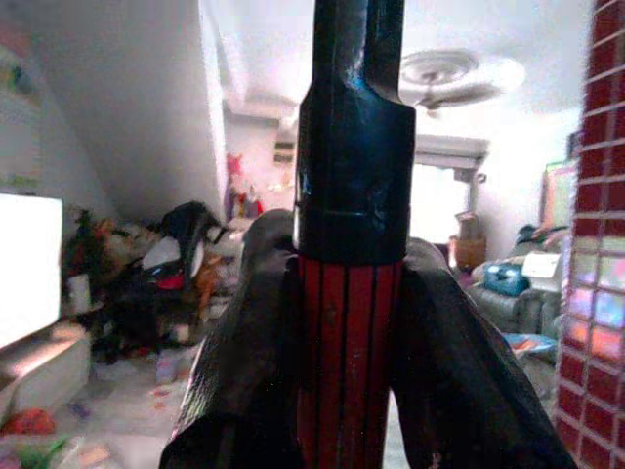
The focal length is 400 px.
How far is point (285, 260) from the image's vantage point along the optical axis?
80 mm

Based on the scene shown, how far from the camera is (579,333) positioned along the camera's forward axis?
54.9cm

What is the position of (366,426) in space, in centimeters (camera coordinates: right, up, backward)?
(1.0, -3.9, -8.1)

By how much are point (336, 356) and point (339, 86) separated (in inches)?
1.90

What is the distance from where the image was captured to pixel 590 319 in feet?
1.729

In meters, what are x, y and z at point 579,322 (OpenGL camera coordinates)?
(0.366, -0.124, -0.548)

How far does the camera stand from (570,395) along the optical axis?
1.852 ft

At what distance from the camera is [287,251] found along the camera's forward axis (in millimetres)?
83

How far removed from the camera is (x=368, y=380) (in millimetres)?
77

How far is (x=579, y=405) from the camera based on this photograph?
0.547 meters

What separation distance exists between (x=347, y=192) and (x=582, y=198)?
548mm

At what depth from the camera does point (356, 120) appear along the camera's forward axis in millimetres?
66

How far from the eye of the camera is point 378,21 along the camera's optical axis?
6.5 centimetres

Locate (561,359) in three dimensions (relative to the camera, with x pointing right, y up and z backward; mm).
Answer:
(363, -186, -585)

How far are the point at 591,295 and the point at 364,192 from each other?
1.917 ft

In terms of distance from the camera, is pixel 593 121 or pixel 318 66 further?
pixel 593 121

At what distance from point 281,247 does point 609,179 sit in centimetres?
52.2

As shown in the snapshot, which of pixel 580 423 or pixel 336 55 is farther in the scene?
pixel 580 423

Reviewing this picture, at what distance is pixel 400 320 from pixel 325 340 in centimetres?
1.6

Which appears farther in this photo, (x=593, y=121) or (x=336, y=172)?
(x=593, y=121)
